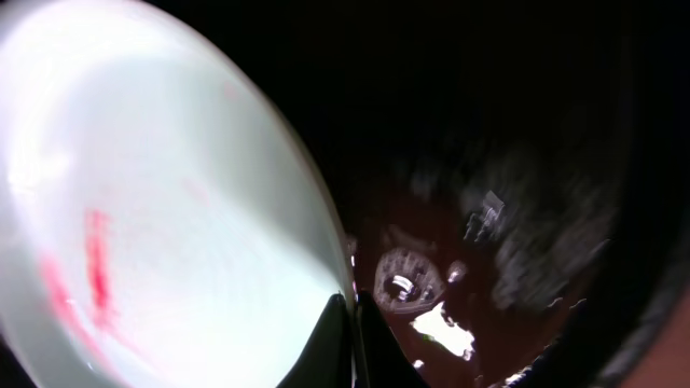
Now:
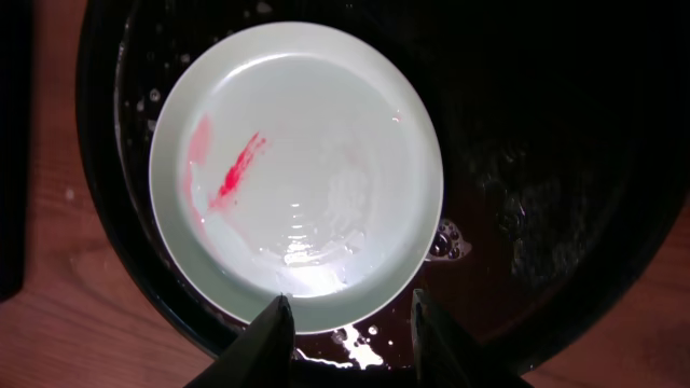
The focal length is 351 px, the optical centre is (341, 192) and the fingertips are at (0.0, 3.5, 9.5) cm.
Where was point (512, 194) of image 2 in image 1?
[469, 184]
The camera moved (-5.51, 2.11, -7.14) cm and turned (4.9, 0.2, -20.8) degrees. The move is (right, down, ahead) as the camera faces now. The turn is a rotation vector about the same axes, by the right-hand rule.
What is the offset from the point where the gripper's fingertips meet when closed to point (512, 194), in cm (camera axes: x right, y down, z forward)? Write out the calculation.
Match in image 1: (469, 184)
Lens distortion: small
Corrected for the turn = (469, 184) rotated by (-4.9, -0.2, 20.8) degrees = (458, 259)
Parallax in y = 259 - 194 = 65 px
Pixels from centre = 259 - 192 = 67 px
Depth = (focal length × move down - pixels from centre × move ahead) / parallax = (351 × 2.11 - 67 × (-7.14)) / 65 = (740.61 - (-478.38)) / 65 = 1218.99 / 65 = 18.8 cm
Right of the camera = (x - centre x) × depth / focal length = (512 - 341) × 18.8 / 351 = 9.2 cm
Down from the camera = (y - centre y) × depth / focal length = (194 - 192) × 18.8 / 351 = 0.1 cm
From the fingertips = (right, down, depth) - fingertips = (9.2, 0.1, 18.8) - (0.0, 3.5, 9.5) = (9.2, -3.4, 9.3) cm
Between the fingers? no
